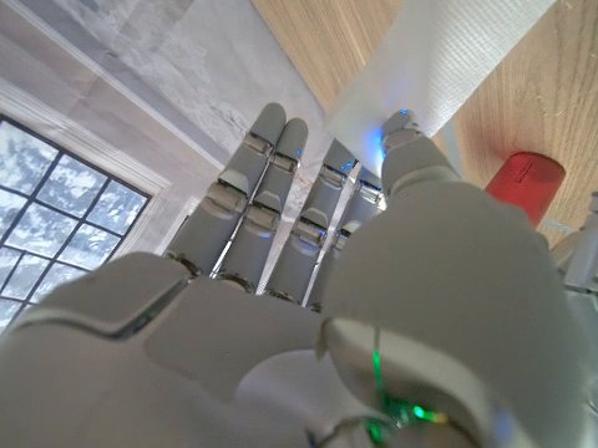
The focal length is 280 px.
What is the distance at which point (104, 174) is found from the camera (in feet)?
1.184

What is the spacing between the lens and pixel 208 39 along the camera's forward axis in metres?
0.388

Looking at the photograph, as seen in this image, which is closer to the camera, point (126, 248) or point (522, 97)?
point (522, 97)

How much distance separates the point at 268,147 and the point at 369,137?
4.6 cm

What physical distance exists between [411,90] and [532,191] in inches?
10.61

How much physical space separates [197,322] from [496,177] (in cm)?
37.5

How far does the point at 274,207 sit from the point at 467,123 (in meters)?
0.322

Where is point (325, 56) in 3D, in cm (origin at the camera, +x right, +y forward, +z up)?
(3.8, 40.8, 22.3)

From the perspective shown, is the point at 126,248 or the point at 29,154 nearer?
the point at 29,154

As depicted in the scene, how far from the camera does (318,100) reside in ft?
1.792

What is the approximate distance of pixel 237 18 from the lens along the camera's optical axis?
404 millimetres

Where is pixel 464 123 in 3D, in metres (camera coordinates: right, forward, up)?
(0.199, 0.342, 0.111)

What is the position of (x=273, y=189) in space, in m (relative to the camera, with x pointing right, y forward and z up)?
(-0.011, 0.122, 0.014)

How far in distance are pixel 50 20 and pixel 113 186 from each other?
0.556ft

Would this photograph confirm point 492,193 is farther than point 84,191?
No

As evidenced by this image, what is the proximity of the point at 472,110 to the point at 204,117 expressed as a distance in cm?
35.1

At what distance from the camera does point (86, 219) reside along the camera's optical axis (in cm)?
36.9

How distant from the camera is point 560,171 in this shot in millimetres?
301

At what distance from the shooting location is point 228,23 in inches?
15.70

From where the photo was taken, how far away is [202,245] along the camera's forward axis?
92mm

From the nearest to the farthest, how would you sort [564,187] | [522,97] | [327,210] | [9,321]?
[327,210] → [522,97] → [564,187] → [9,321]

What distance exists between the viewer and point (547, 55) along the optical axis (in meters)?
0.219

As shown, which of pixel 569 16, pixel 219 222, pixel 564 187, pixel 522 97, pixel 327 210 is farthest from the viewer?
pixel 564 187
